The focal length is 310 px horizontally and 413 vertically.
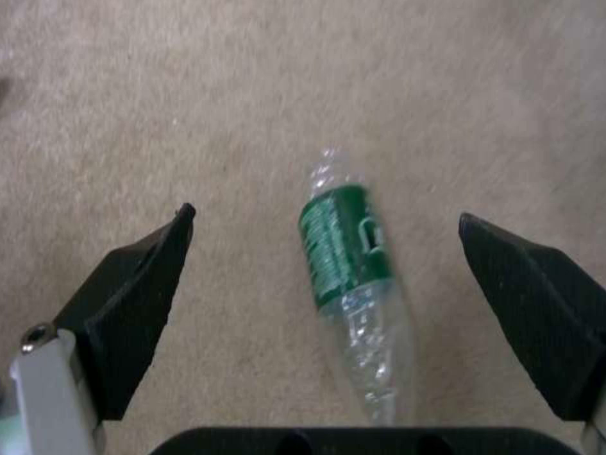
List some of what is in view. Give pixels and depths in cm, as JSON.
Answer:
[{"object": "green-labelled bottle", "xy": [345, 254], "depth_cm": 18.6}]

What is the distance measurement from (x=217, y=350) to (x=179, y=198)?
0.112 m

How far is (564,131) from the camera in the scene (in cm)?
25.6

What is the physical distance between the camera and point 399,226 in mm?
245

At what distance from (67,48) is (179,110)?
7.46 inches

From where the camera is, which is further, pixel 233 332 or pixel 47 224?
pixel 47 224

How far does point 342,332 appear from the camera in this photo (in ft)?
0.624

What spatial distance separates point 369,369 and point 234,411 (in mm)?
96

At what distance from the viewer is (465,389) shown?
7.91 inches

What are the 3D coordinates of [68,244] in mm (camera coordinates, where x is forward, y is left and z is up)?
(280, 212, -11)

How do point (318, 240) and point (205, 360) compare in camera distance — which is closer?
point (318, 240)

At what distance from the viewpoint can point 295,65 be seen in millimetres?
321

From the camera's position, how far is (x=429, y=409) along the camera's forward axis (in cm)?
19.9

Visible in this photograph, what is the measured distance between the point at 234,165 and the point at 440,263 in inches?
7.28

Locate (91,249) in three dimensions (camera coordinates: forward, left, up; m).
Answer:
(0.274, 0.187, -0.015)

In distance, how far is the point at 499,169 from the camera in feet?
0.823

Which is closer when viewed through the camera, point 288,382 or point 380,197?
point 288,382

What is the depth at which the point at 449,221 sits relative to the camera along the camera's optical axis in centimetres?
24.1
